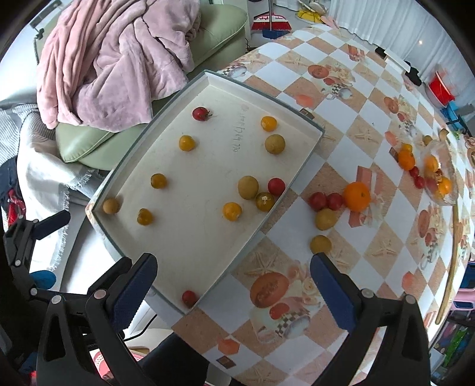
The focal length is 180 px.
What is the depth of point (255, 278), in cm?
21.5
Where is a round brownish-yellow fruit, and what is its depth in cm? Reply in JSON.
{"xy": [248, 185], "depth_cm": 20.9}
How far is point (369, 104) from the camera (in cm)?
23.8
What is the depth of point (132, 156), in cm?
24.0
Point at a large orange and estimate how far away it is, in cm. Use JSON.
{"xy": [356, 196], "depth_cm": 18.8}
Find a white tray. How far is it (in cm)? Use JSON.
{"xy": [193, 243], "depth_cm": 22.7}
